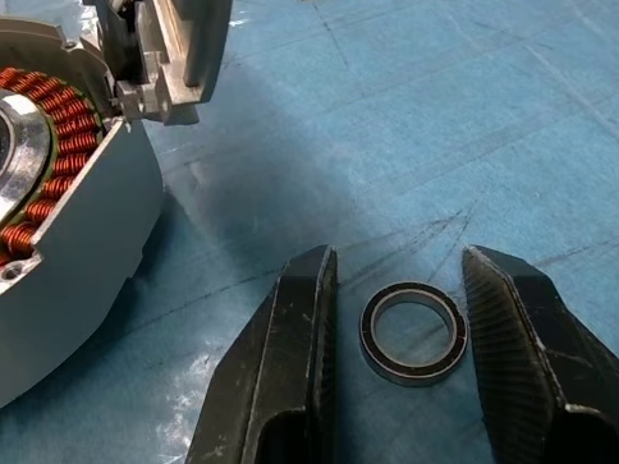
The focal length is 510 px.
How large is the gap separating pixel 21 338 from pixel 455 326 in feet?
0.244

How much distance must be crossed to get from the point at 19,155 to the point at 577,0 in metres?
0.192

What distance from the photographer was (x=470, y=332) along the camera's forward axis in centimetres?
9.7

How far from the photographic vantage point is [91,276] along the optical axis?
8.8cm

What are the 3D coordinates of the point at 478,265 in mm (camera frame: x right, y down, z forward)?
(30, 6, 89)

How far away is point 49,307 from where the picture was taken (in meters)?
0.081

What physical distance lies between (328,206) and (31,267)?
6.6 cm

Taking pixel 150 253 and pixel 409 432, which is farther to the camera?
pixel 150 253

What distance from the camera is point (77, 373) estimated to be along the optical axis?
0.328 ft

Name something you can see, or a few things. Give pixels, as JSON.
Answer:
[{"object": "small black O-ring", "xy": [415, 332]}]

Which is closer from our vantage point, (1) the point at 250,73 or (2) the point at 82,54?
(2) the point at 82,54

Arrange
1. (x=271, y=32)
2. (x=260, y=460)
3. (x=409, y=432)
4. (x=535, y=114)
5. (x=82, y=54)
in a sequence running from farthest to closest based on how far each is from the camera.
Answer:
(x=271, y=32) → (x=535, y=114) → (x=82, y=54) → (x=409, y=432) → (x=260, y=460)

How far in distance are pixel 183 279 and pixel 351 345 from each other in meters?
0.040

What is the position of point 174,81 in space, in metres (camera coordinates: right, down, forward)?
(-0.016, -0.018, 0.062)

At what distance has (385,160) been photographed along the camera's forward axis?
131 mm

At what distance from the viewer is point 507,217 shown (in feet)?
0.381

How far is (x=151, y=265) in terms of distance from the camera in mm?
115

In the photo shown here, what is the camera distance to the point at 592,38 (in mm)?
163
